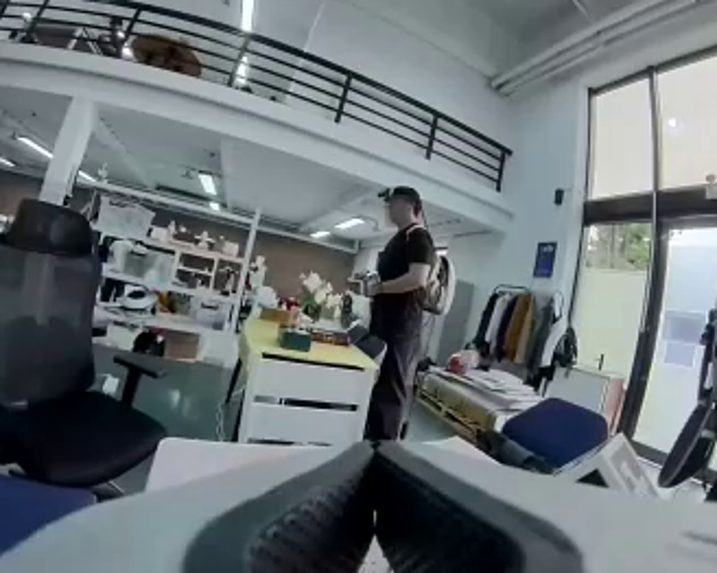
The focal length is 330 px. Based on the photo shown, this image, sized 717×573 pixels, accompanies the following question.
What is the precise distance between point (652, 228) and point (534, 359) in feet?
6.32

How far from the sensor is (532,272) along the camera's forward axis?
3923mm

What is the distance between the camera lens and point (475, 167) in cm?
451.2

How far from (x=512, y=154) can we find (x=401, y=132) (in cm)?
188.0

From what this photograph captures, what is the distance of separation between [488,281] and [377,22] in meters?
4.08

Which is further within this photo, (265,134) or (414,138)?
(414,138)

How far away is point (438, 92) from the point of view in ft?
13.98

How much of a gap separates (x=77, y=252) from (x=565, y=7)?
20.214 feet

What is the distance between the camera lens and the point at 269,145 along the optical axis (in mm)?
3269

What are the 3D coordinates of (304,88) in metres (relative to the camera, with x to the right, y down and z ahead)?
(-0.697, -2.500, 3.788)

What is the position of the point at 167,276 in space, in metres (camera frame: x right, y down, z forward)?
(-1.956, -0.100, 3.135)

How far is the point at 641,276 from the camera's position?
2.87m

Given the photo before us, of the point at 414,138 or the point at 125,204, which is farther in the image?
the point at 414,138

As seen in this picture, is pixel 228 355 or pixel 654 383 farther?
pixel 228 355

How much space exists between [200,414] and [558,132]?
17.302ft

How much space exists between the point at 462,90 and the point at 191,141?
3.88m

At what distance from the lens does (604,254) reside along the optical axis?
131.45 inches

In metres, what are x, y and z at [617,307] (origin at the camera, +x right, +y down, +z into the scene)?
(2.887, 0.236, 3.079)

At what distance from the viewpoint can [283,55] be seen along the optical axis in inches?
148.55

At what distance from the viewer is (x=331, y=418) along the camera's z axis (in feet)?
3.07

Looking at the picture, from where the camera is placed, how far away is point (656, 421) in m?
2.43

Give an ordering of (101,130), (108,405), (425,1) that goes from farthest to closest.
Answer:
(425,1)
(101,130)
(108,405)

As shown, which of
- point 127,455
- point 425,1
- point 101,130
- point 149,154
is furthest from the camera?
point 149,154
